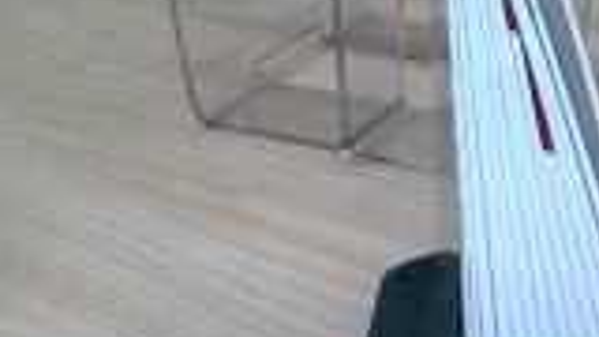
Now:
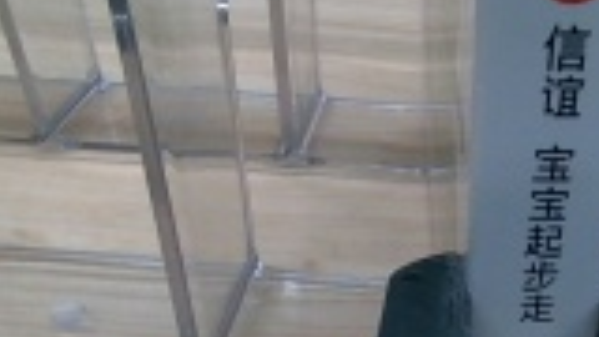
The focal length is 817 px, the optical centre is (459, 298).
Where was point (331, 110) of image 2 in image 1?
out of view
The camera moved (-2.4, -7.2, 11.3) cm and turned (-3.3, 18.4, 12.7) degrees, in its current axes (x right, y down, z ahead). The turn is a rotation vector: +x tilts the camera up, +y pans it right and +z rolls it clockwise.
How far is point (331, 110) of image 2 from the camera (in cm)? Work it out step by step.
Match in image 1: out of view, so can't triangulate
Depth by eye ≈ 28.8 cm
